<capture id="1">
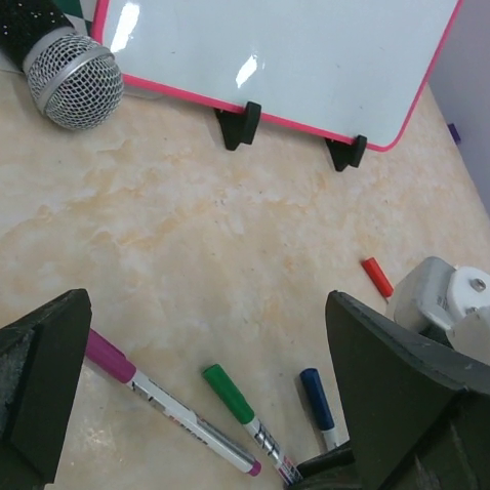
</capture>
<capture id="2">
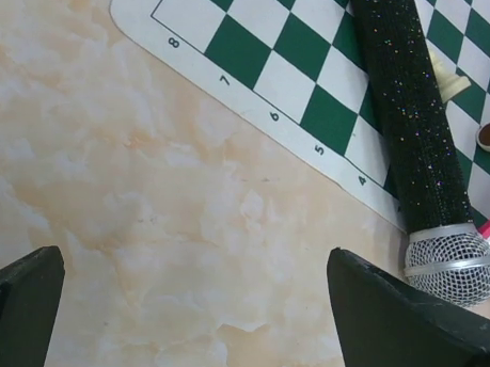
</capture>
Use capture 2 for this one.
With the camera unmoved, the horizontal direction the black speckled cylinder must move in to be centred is left.
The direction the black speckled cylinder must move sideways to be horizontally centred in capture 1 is right.
